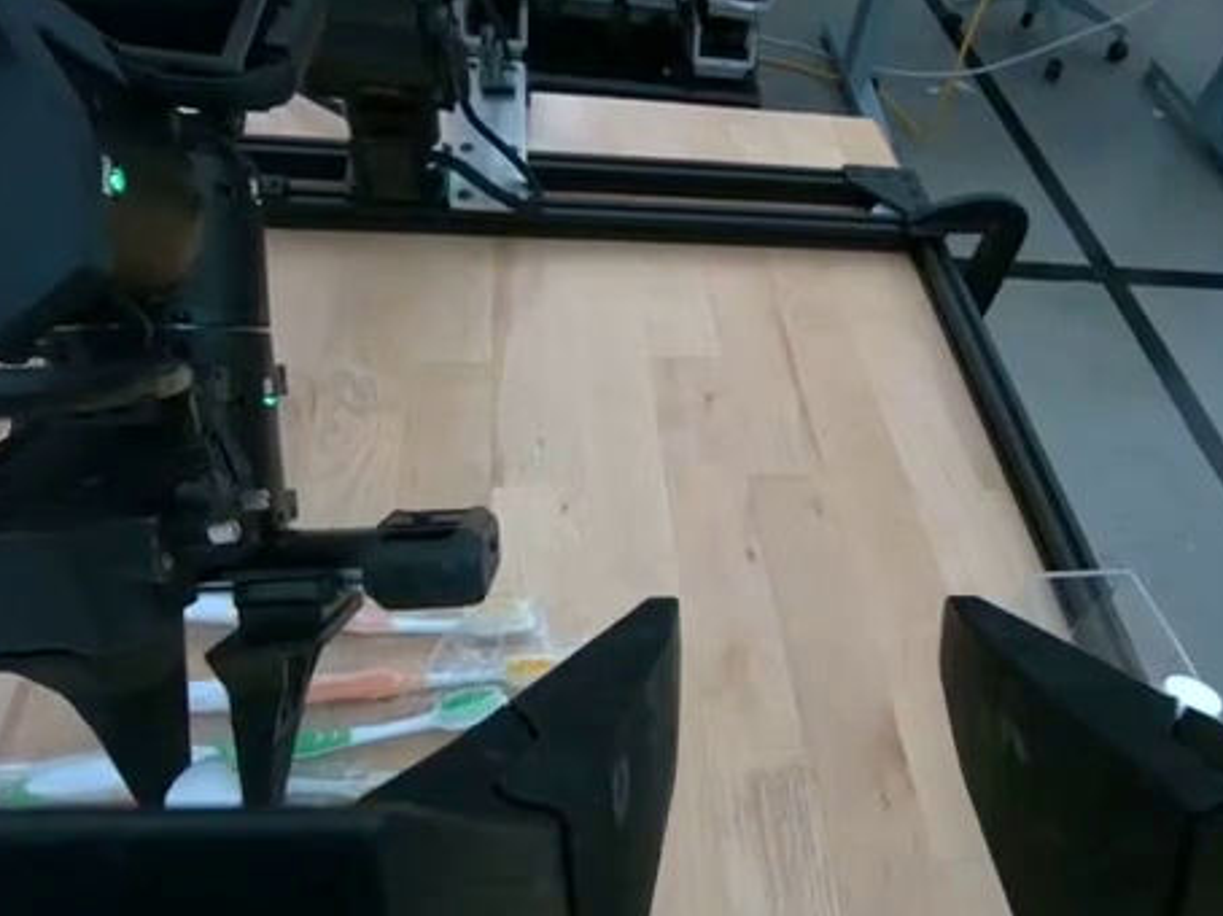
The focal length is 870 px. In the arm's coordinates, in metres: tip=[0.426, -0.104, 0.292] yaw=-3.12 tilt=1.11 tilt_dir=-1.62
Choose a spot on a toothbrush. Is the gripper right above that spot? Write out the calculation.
Toothbrush: pixel (378, 682)
Where the gripper would land: below the image
Error right in the image ≈ -0.123 m
Error up in the image ≈ 0.134 m
Image right, in the arm's axes = (cos(yaw), sin(yaw)) = (cos(-3.12), sin(-3.12)) = (-1.000, -0.022)
Image up, in the arm's axes = (-sin(yaw), cos(yaw)) = (0.022, -1.000)
Move = error right × image right + error up × image up = -0.123 × (-1.000, -0.022) + 0.134 × (0.022, -1.000) = (0.126, -0.131) m
Goal = tip + move = (0.426, -0.104) + (0.126, -0.131) = (0.552, -0.235) m
Length of the move = √(0.126² + (-0.131)²) = 0.182 m
Lined up (within 0.02 m)? 0.182 ≥ 0.02, so no
